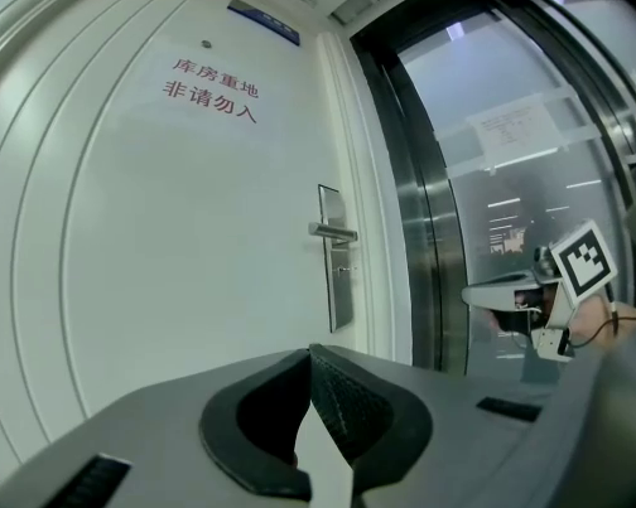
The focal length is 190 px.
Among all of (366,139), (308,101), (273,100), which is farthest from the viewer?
(366,139)

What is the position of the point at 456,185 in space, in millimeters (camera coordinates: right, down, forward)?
(557, -274, 651)

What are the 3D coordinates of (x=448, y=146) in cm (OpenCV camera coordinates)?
(55.8, -45.6, 66.1)

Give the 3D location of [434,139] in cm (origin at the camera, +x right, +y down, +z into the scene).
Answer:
(51.8, -50.6, 69.6)

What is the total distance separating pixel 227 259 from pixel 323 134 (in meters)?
0.43

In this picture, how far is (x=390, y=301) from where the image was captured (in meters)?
0.47

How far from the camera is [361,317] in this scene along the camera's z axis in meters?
0.43

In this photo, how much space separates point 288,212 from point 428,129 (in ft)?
2.70

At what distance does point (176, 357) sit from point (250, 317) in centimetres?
12.0

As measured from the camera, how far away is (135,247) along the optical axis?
17.9 cm

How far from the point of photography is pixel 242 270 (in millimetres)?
278

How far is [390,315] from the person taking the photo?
46.7 centimetres

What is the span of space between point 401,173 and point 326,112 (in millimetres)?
380

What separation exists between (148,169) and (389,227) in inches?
23.87

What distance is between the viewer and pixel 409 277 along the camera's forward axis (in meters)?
0.65

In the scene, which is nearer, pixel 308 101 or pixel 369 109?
pixel 308 101

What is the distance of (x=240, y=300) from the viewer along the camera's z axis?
267 mm

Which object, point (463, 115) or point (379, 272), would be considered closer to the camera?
point (379, 272)

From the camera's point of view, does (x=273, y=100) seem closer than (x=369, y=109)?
Yes

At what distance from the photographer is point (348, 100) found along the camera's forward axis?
1.774ft

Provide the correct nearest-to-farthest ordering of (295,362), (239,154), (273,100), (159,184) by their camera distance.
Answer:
1. (295,362)
2. (159,184)
3. (239,154)
4. (273,100)

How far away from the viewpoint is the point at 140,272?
0.590 feet

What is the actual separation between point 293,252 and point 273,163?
0.596ft
